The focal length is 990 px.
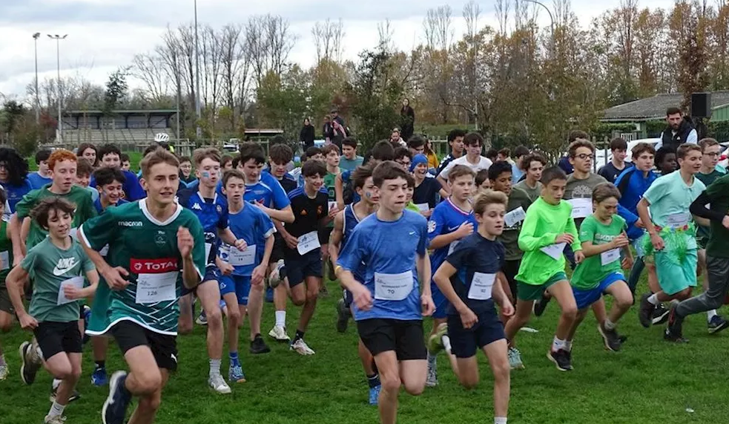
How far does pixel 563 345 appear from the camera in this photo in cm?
880

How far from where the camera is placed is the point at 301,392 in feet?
27.0

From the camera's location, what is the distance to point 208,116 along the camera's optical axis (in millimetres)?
58921

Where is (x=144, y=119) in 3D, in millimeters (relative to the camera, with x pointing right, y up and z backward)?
(-17011, 7182, -76844)

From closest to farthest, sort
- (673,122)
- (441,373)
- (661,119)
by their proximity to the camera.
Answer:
(441,373) → (673,122) → (661,119)

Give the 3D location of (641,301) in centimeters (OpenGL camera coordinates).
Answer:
(290, -93, -1037)

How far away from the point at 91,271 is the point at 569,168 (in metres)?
8.90

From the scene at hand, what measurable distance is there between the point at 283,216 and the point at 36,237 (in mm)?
2391

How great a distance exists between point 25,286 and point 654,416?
5.44m

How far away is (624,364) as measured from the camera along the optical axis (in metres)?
9.00

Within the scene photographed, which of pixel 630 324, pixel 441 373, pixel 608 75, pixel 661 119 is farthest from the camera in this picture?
pixel 608 75

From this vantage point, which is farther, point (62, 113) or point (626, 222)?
point (62, 113)

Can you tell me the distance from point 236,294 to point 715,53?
6228 centimetres

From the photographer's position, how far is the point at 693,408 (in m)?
7.50

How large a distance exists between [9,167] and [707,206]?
6681mm

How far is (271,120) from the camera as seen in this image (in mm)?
42971

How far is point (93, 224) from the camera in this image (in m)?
5.76

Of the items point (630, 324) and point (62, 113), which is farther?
point (62, 113)

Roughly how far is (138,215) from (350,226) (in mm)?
3595

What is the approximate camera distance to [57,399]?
7.17 meters

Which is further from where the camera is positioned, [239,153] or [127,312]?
[239,153]

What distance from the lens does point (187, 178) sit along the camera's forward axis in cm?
1320

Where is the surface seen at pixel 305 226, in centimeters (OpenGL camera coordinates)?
(-59, -14, -986)
